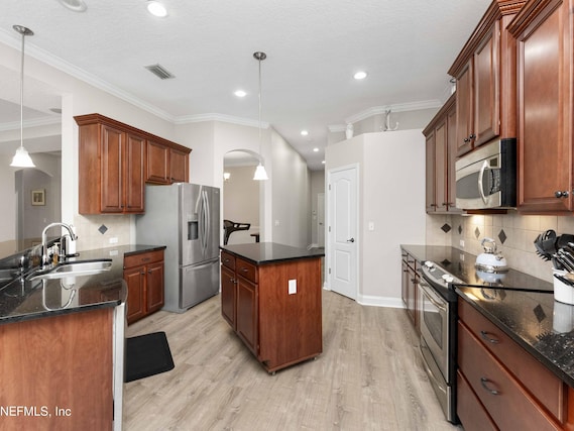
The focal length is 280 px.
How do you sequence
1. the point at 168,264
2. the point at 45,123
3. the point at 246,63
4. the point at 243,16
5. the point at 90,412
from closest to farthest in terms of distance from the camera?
the point at 90,412, the point at 243,16, the point at 246,63, the point at 168,264, the point at 45,123

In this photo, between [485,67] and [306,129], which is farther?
[306,129]

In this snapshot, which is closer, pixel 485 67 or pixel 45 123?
pixel 485 67

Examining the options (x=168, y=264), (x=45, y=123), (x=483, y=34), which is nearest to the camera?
(x=483, y=34)

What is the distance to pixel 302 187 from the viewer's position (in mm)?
8181

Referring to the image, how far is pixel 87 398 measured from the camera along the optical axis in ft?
4.67

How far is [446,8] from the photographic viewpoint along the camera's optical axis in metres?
2.27

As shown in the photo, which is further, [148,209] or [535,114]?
[148,209]

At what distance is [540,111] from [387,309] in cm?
311

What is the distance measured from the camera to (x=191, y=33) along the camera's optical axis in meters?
2.54

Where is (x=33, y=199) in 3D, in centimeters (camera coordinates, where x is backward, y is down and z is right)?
(-684, -41, -640)

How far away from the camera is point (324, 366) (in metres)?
2.48

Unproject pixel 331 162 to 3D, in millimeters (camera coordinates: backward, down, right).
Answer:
(-4800, -929, 767)

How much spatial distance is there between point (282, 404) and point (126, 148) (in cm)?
335

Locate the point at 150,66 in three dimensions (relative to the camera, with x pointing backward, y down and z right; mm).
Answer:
(-3097, -1694, -1549)

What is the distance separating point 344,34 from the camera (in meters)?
2.58

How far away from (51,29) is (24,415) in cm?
301

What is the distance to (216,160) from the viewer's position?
4.68 metres

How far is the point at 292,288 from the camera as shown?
96.3 inches

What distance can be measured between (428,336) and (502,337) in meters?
1.12

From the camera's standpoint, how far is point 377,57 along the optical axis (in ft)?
9.70

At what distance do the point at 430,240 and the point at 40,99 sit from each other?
17.2ft

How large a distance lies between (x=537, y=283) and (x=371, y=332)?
1755 mm
